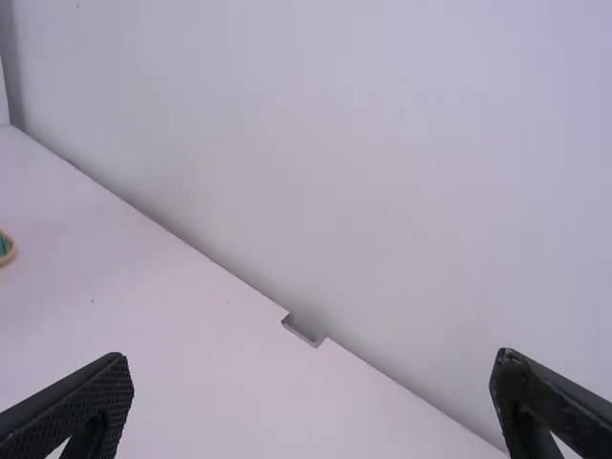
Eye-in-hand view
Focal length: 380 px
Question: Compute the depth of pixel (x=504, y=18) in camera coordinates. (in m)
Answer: 0.34

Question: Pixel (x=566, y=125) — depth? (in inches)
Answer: 14

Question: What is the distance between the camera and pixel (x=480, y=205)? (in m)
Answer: 0.40

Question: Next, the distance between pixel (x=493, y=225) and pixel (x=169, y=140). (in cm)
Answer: 49

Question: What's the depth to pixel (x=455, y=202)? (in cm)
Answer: 42

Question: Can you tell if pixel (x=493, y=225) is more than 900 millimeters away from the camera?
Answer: No

